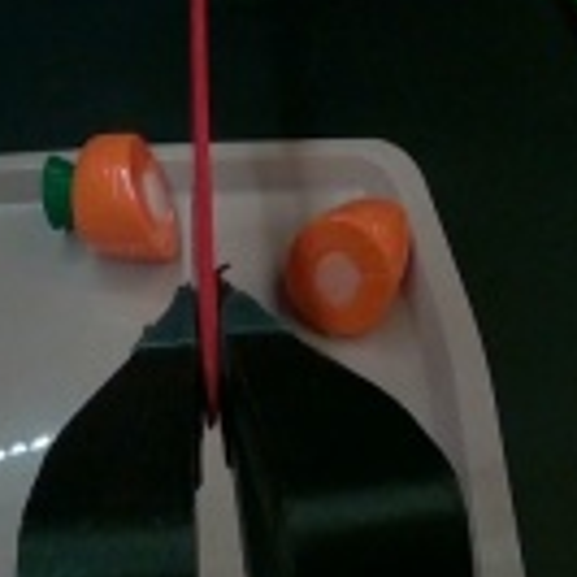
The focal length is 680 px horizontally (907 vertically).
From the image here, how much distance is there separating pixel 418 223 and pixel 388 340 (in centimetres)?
3.8

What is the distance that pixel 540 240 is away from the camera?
297 millimetres

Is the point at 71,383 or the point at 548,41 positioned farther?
the point at 548,41

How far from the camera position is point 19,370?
239 mm

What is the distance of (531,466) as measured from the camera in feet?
0.833

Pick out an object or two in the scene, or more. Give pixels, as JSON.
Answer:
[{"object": "thin red knife", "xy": [197, 41]}]

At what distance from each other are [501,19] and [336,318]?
0.173 meters

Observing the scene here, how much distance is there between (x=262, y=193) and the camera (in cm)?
28.8

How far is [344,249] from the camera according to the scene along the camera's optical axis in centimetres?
25.0

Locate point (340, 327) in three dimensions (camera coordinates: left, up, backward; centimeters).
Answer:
(-1.9, -1.0, -25.9)

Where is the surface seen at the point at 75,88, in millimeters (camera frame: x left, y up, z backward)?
(98, 69, -302)

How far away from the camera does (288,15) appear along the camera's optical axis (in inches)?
13.33

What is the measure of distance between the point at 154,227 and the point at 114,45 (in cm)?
10.3

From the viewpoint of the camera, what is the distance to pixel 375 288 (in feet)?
0.831

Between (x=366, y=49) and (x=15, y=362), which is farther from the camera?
(x=366, y=49)

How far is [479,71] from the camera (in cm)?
33.7

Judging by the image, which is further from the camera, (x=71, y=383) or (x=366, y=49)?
(x=366, y=49)

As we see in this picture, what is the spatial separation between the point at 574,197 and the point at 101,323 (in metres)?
0.205
